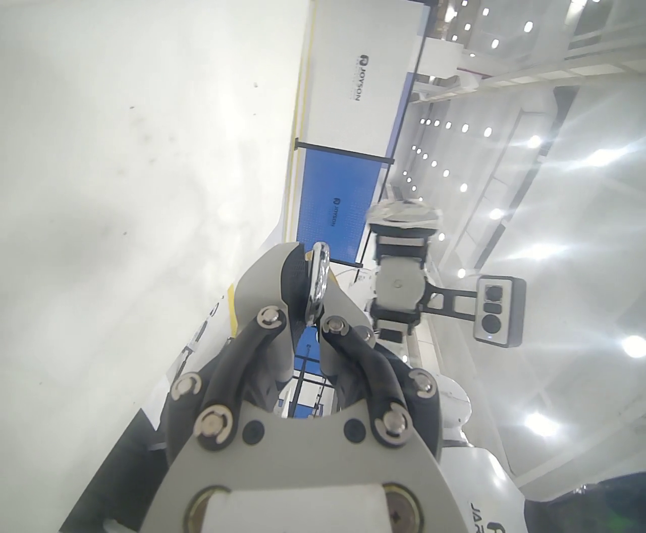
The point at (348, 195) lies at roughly 126.8in from the camera.
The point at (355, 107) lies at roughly 105.0in from the camera.
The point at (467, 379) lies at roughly 183.5in from the camera.
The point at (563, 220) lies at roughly 143.4in from the camera.
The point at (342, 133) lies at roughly 112.0in from the camera.
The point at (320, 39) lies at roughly 95.4in from the camera.
